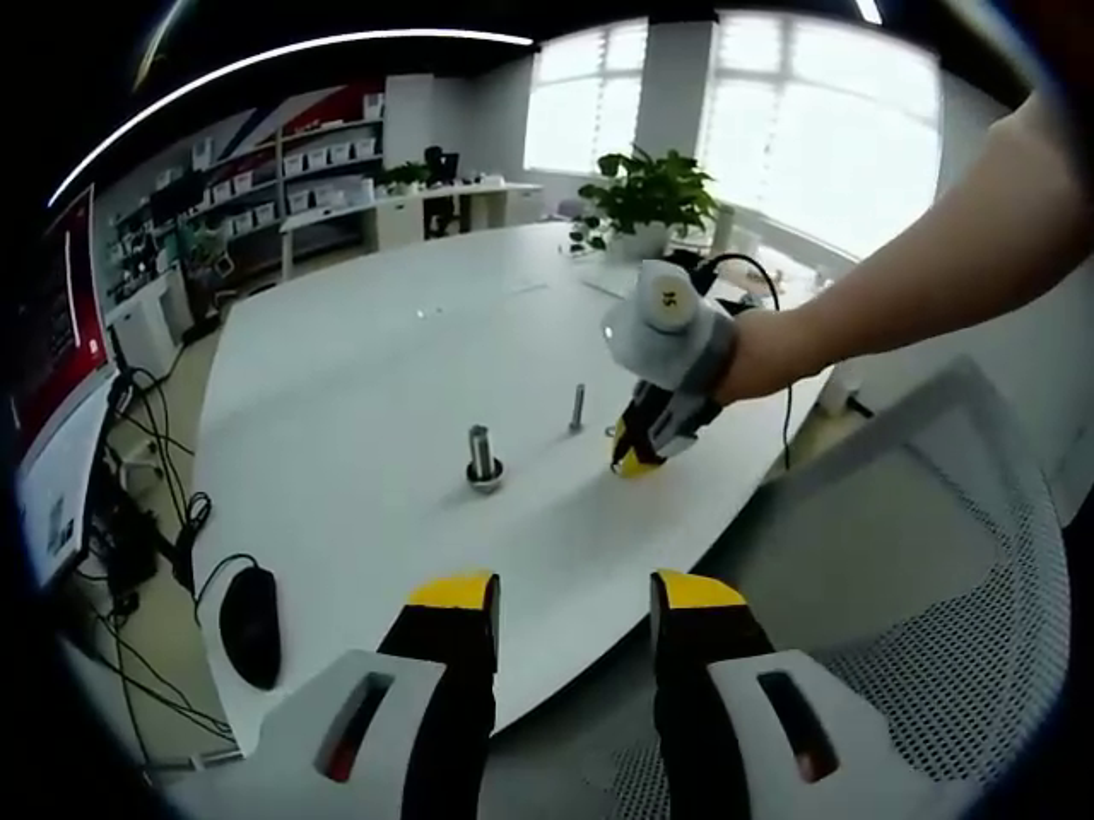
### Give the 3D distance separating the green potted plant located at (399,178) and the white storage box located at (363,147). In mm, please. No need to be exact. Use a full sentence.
A string stretched from the green potted plant located at (399,178) to the white storage box located at (363,147) would measure 2157 millimetres.

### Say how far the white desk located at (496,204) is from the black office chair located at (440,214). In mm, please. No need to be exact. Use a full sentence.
distance from the white desk located at (496,204) to the black office chair located at (440,214) is roughly 761 millimetres

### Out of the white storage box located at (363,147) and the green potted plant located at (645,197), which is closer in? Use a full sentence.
Depth-wise, of the white storage box located at (363,147) and the green potted plant located at (645,197), the nearer is the green potted plant.

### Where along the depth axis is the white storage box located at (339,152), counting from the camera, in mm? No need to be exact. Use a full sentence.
The distance between the camera and the white storage box located at (339,152) comes out to 3195 millimetres.

